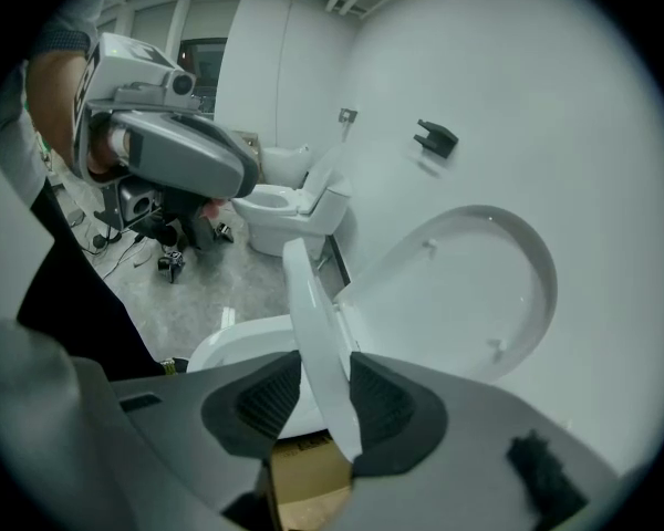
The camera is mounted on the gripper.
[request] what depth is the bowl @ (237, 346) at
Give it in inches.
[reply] That's 16.7in.
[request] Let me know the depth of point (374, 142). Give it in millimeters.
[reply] I'd estimate 954mm.
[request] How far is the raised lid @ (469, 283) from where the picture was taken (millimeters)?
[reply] Its depth is about 282mm.
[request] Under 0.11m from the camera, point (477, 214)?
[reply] No.
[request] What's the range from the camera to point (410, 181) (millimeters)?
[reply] It's about 715mm away.
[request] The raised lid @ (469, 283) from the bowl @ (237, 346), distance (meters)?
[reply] ~0.612m
